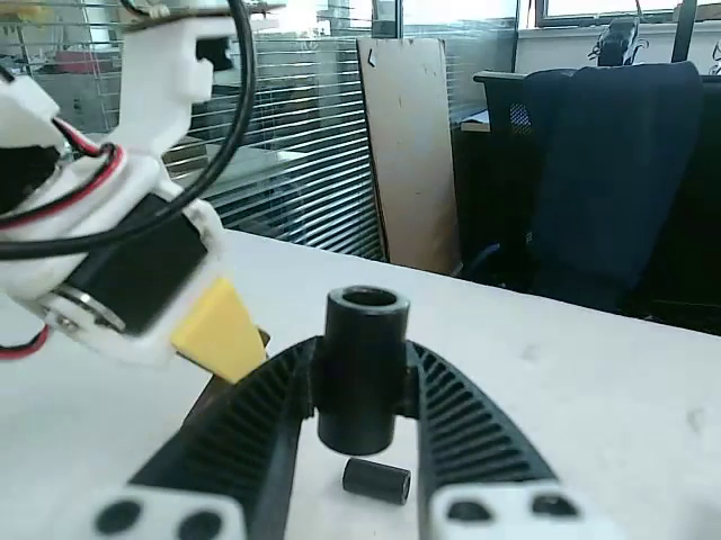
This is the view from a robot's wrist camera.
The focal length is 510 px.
Question: What is the real-world size of the loose sleeve at its longest? (Unit: m)
Answer: About 0.035 m

Question: In this picture, how far from the camera is the loose sleeve? (Unit: m)
Answer: About 0.265 m

